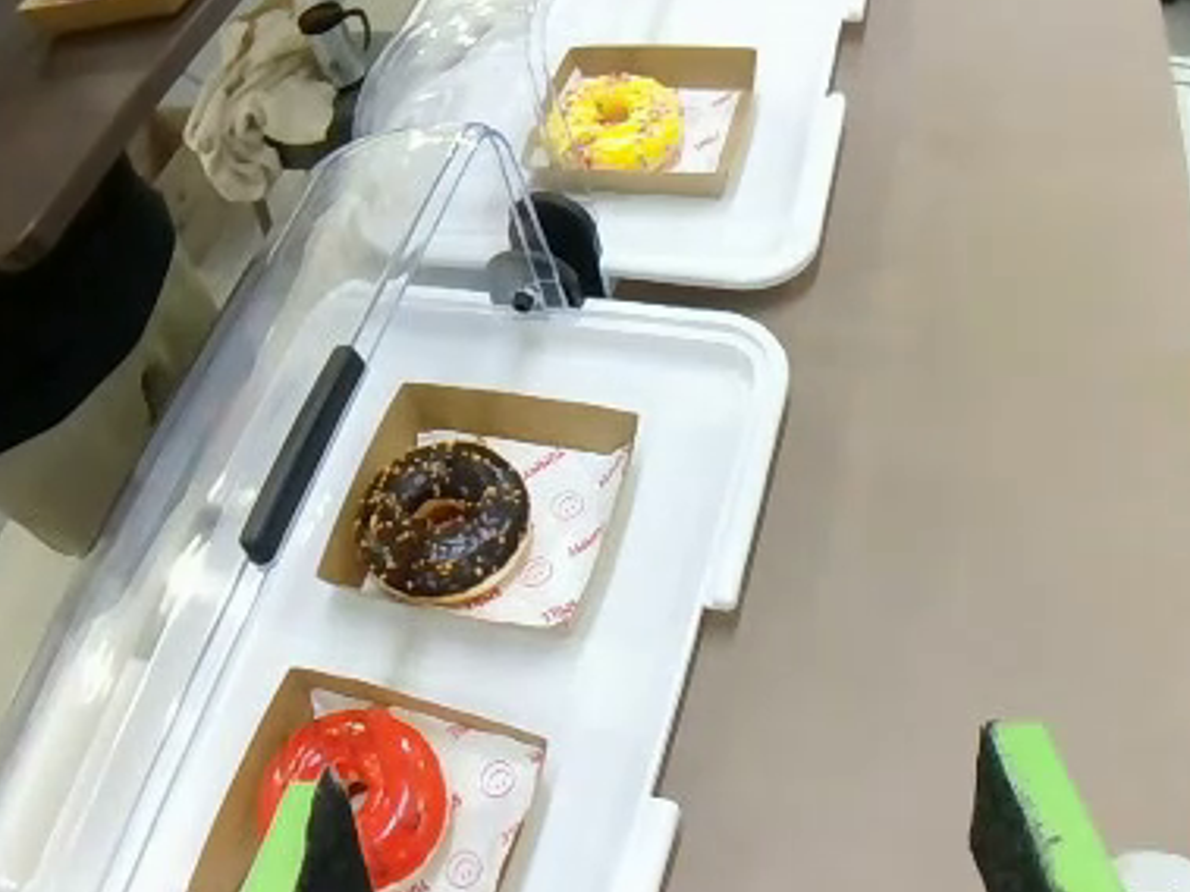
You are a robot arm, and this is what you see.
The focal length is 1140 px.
Q: If a marble started at the box at 142,1 and rolled straight toward the right edge of the photo, would it cross the photo's centre line?
[a] yes [b] no
A: a
Q: If you convert top-origin pixel y to y-up coordinates using y' = height - y, which has the larger y', the red donut at 387,764 or the yellow donut at 616,120?
[a] the yellow donut [b] the red donut
A: a
Q: If the arm on the image's right takes whichever of the two is further right, which does it take, the yellow donut at 616,120 or the red donut at 387,764?
[a] the yellow donut [b] the red donut
A: a
